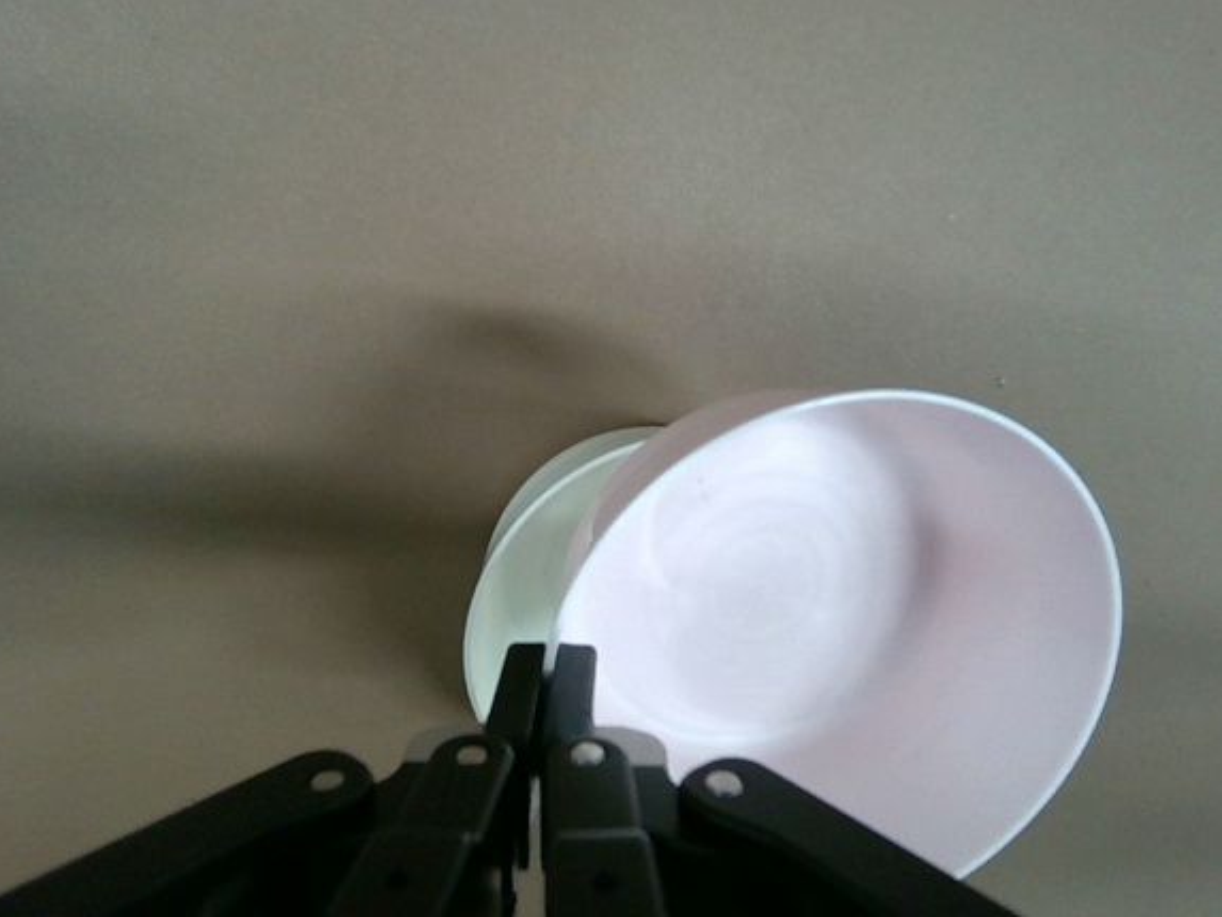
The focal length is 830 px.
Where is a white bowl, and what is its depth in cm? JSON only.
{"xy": [542, 536], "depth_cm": 24.1}
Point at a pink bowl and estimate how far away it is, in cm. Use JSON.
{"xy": [851, 600], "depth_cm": 20.0}
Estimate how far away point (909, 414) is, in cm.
17.6
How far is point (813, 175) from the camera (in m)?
0.249
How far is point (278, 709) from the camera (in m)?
0.252
